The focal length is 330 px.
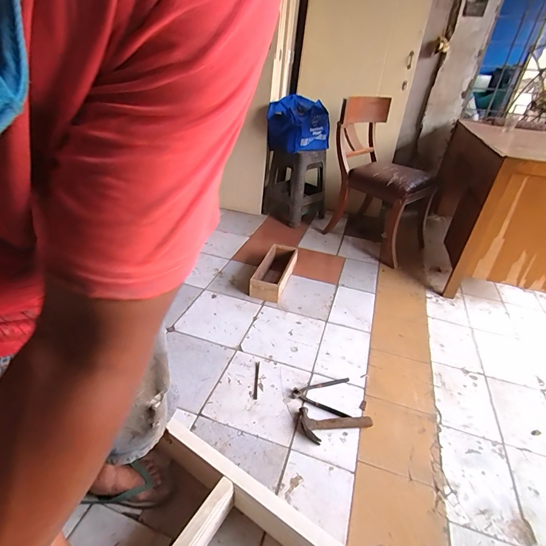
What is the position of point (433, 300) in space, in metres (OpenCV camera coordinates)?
(0.855, 0.146, 1.736)

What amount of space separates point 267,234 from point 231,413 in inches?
56.02

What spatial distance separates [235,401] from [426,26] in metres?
2.512

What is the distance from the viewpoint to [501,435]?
109.7 centimetres

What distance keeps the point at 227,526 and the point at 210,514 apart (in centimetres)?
13.4

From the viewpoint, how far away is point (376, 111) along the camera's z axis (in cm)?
210.8

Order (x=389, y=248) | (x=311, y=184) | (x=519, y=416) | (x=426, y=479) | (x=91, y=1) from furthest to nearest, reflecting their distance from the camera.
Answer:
(x=311, y=184) > (x=389, y=248) > (x=519, y=416) > (x=426, y=479) > (x=91, y=1)

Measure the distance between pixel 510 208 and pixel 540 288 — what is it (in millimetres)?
450

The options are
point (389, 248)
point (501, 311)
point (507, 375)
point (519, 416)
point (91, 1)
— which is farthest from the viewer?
point (389, 248)

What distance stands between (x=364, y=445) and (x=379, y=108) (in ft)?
6.427

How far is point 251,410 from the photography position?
1127 millimetres

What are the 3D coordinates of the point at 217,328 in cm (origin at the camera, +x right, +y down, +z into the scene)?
(-24.5, 24.5, 144.3)

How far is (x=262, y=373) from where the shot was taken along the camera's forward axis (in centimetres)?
126.3

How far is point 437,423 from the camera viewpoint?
1130 mm

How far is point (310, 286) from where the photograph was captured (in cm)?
176.6

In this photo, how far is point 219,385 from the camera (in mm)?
1202

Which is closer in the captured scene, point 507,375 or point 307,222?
point 507,375

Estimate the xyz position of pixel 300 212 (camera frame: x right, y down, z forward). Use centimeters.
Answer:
(20.0, -43.7, 234.3)

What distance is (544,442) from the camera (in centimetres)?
108.5

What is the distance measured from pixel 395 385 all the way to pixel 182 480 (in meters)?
0.813

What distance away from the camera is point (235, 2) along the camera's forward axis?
0.479 ft

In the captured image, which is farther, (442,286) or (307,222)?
(307,222)

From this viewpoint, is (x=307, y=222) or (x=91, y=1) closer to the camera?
(x=91, y=1)
